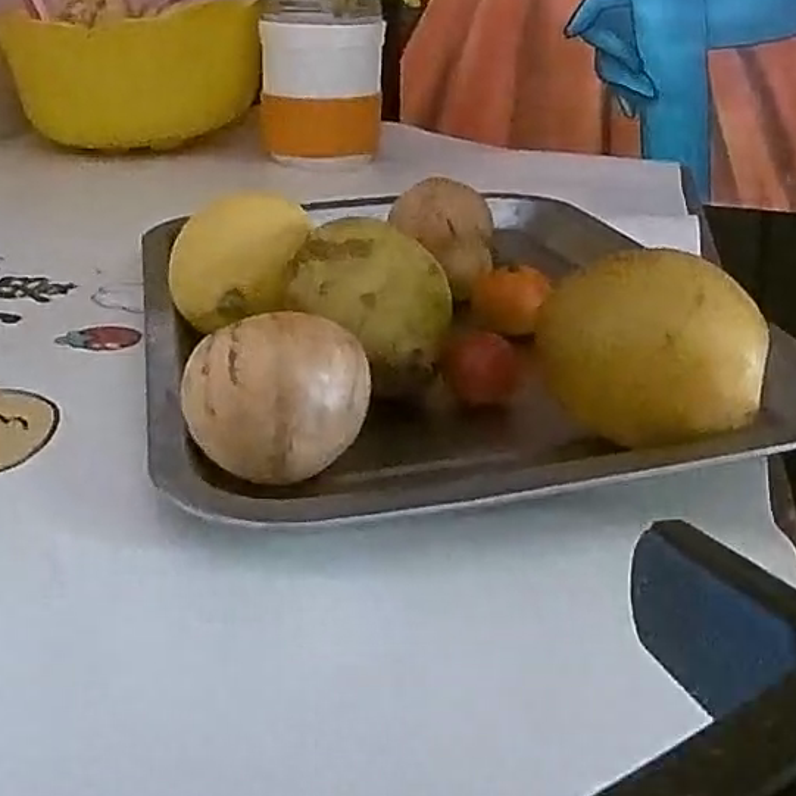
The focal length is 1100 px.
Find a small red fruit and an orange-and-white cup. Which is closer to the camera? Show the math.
Small red fruit: at (480, 364), depth ≈ 32.9 cm
Orange-and-white cup: at (324, 58), depth ≈ 68.8 cm
Depths: 32.9 < 68.8
Closer: small red fruit
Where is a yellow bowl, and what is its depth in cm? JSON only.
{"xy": [169, 77], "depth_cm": 70.0}
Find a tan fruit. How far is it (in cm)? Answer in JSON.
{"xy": [651, 343], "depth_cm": 27.3}
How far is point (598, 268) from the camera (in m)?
0.299
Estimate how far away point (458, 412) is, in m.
0.333
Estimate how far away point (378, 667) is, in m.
0.214
